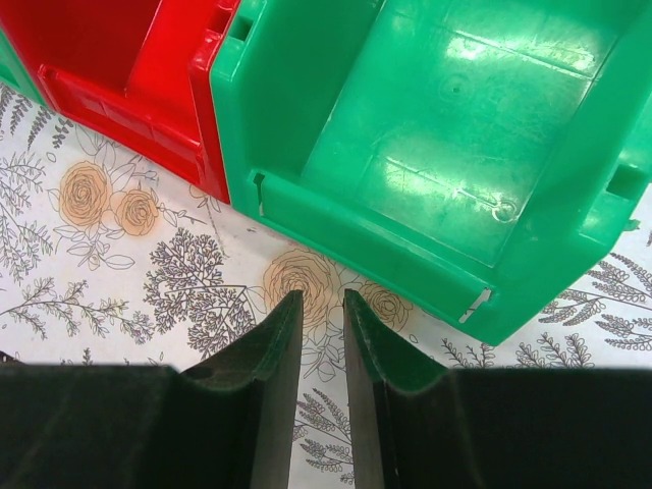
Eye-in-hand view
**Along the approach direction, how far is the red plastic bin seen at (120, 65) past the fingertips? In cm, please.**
Roughly 13.5 cm.

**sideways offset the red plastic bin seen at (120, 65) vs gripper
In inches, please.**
About 4.4 in to the left.

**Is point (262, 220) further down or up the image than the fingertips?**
Point (262, 220) is further up in the image.

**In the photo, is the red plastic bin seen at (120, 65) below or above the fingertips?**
In the photo, the red plastic bin seen at (120, 65) is above the fingertips.

